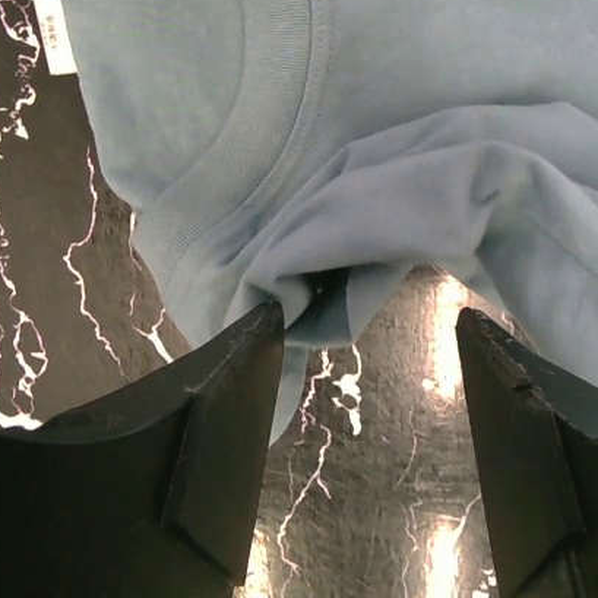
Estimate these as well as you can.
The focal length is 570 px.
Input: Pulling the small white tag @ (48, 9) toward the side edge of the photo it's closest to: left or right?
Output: Left.
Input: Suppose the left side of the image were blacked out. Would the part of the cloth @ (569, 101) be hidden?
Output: No.
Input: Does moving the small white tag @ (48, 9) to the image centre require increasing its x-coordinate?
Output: Yes.
